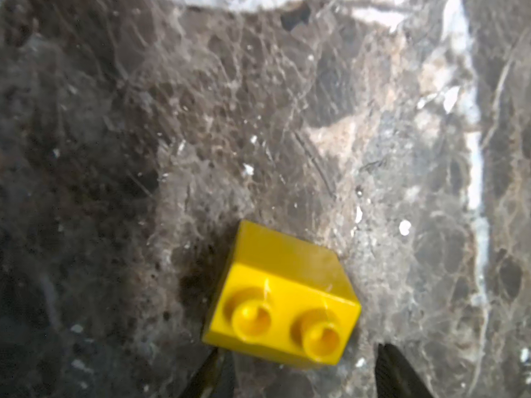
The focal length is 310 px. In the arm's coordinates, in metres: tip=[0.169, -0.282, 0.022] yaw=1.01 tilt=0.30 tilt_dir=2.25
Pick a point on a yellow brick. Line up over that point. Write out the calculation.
Yellow brick: pixel (285, 309)
Going straight down, the gripper lands at: (297, 336)
Error right in the picture ≈ -0.005 m
Error up in the picture ≈ 0.028 m
Picture right, in the arm's axes = (cos(yaw), sin(yaw)) = (cos(1.01), sin(1.01)) = (0.532, 0.847)
Picture up, in the arm's axes = (-sin(yaw), cos(yaw)) = (-0.847, 0.532)
Move = error right × picture right + error up × picture up = -0.005 × (0.532, 0.847) + 0.028 × (-0.847, 0.532) = (-0.026, 0.011) m
Goal = tip + move = (0.169, -0.282) + (-0.026, 0.011) = (0.143, -0.271) m
Length of the move = √((-0.026)² + 0.011²) = 0.028 m
Already lined up (within 0.02 m)? 0.028 ≥ 0.02, so no
